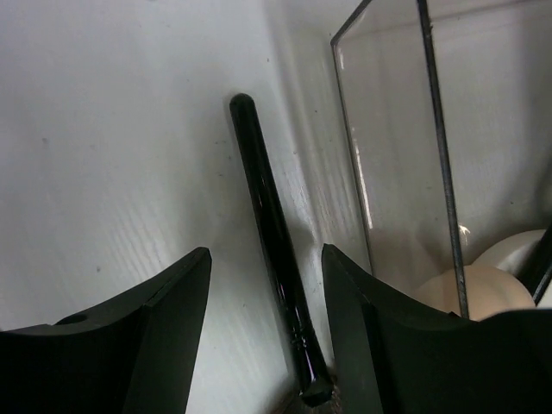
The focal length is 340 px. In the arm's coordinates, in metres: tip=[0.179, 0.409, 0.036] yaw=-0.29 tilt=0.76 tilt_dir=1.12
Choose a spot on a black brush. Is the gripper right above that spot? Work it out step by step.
Black brush: pixel (272, 233)
Where the gripper would land: (264, 251)
Error right in the image ≈ 0.004 m
Error up in the image ≈ 0.008 m
Image right, in the arm's axes = (cos(yaw), sin(yaw)) = (cos(-0.29), sin(-0.29)) = (0.958, -0.286)
Image up, in the arm's axes = (-sin(yaw), cos(yaw)) = (0.286, 0.958)
Move = error right × image right + error up × image up = 0.004 × (0.958, -0.286) + 0.008 × (0.286, 0.958) = (0.006, 0.007) m
Goal = tip + move = (0.179, 0.409) + (0.006, 0.007) = (0.185, 0.416) m
Distance to move = √(0.006² + 0.007²) = 0.009 m
Lined up (within 0.02 m)? 0.009 < 0.02, so yes
